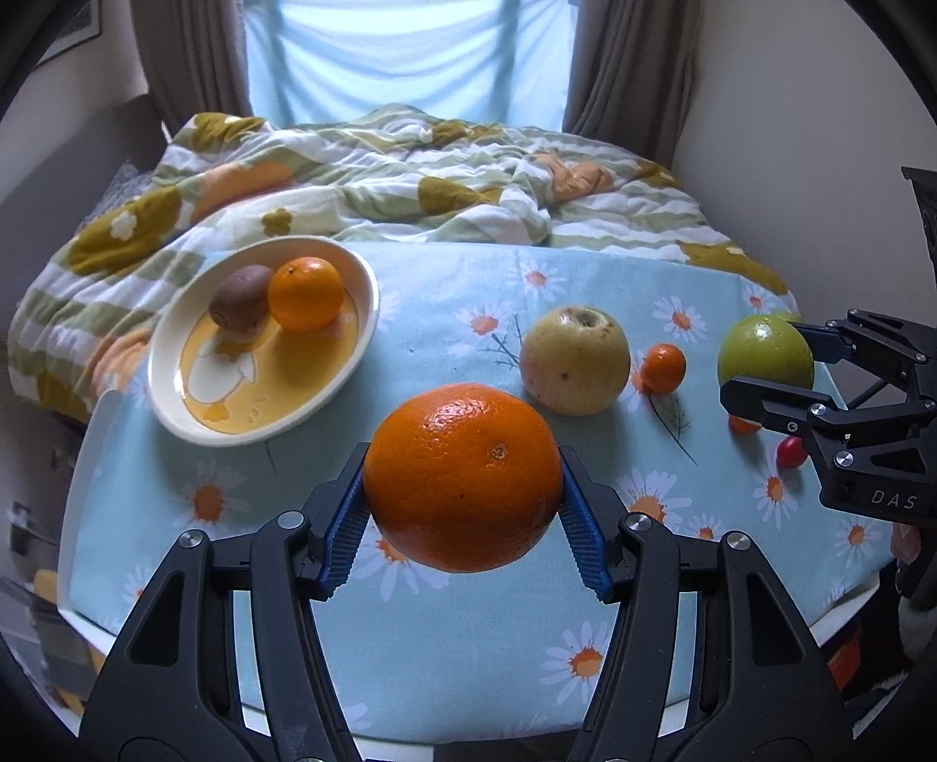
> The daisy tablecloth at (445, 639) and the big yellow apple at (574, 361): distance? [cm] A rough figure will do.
They're about 17 cm apart.
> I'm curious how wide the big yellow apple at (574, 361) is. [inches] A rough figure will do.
About 3 in across.
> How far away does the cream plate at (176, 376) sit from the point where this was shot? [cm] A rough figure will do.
Close to 22 cm.
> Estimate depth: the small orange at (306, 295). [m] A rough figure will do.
Roughly 0.23 m from the viewpoint.
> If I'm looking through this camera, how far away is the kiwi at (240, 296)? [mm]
About 237 mm.
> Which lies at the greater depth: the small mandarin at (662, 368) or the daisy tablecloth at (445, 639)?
The small mandarin is further.
